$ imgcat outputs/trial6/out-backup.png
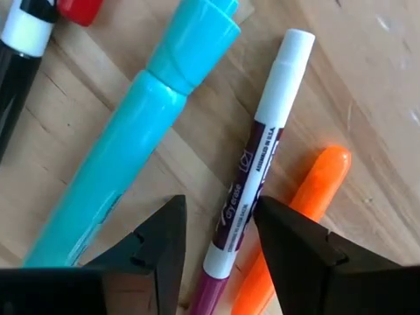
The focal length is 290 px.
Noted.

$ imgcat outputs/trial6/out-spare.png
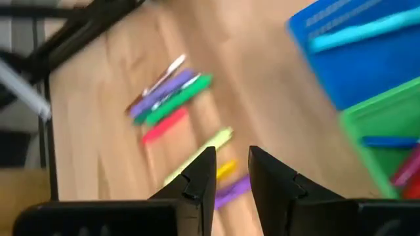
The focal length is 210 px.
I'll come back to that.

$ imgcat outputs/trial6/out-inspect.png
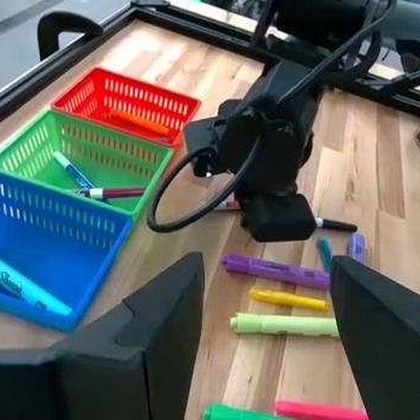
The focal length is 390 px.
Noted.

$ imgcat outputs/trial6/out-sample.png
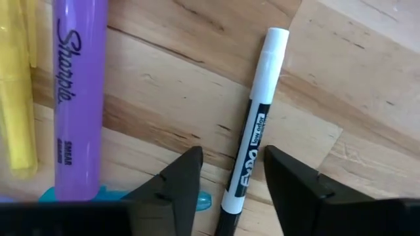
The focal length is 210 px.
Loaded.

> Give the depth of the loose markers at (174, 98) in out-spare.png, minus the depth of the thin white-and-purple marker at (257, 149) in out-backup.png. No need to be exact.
9 inches
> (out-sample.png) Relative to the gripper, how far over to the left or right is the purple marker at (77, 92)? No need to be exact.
2 inches to the left
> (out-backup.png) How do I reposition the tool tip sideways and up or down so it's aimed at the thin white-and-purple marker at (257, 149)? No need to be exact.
0 inches to the right, then 1 inch up
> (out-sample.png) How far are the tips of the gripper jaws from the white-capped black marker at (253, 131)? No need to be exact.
1 inch
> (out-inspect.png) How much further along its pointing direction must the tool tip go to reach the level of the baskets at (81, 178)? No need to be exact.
13 inches
